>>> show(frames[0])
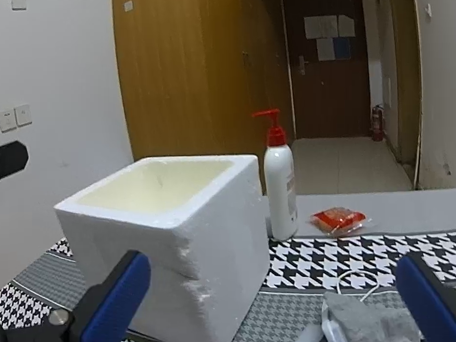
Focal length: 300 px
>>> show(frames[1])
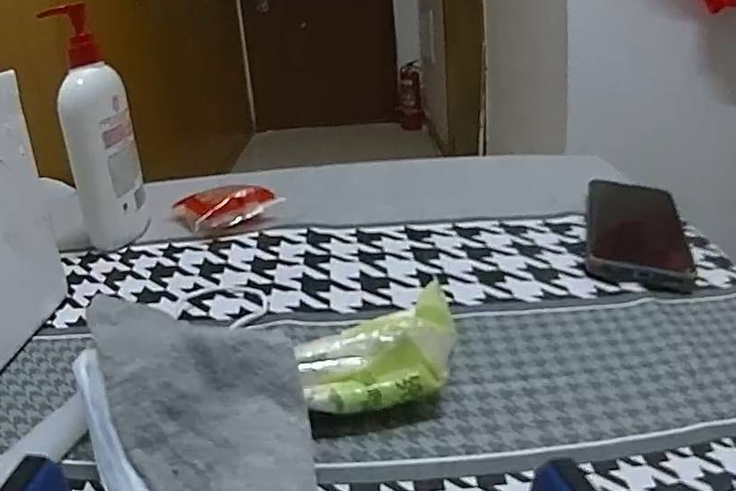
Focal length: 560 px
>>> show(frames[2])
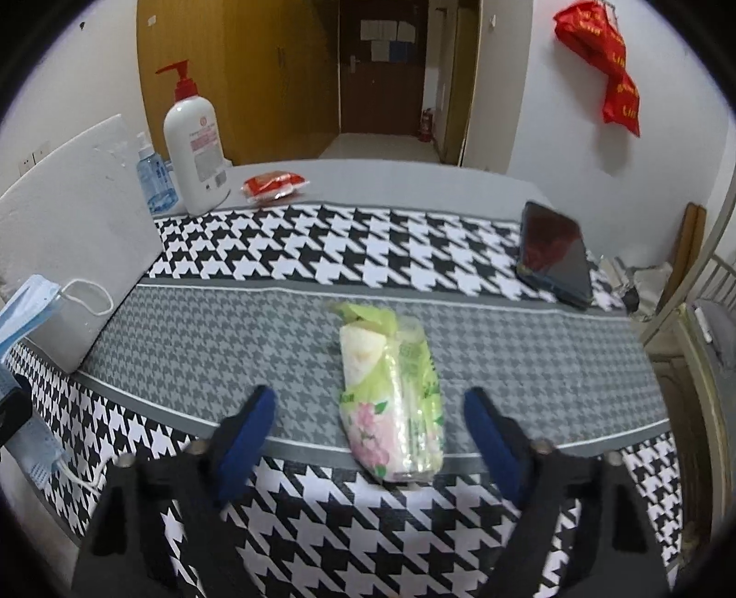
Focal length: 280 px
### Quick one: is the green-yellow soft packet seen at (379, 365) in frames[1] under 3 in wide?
yes

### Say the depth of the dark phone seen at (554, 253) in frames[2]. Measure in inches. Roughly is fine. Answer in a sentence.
The dark phone seen at (554, 253) in frames[2] appears at a camera distance of 9 in.

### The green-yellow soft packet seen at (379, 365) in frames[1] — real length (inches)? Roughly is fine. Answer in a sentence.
The physical length of the green-yellow soft packet seen at (379, 365) in frames[1] comes to roughly 3 in.

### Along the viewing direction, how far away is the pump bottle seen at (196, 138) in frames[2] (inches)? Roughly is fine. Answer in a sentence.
The camera is separated from the pump bottle seen at (196, 138) in frames[2] by 9 in.

